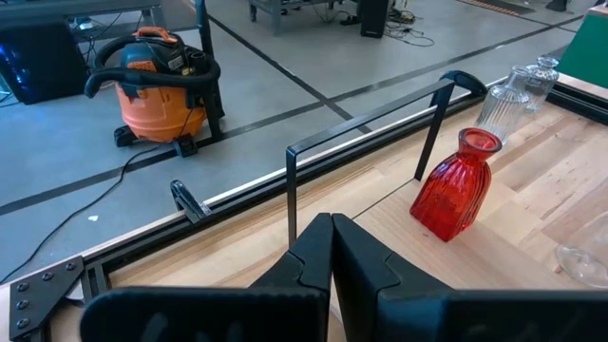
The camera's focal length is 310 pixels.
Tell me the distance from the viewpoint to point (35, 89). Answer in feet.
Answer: 7.1 feet.
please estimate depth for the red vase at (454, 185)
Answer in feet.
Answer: 1.0 feet.
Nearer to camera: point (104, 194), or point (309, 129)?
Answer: Point (104, 194).
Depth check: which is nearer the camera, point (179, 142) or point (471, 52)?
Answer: Point (179, 142).
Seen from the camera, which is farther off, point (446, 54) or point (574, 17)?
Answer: Point (574, 17).
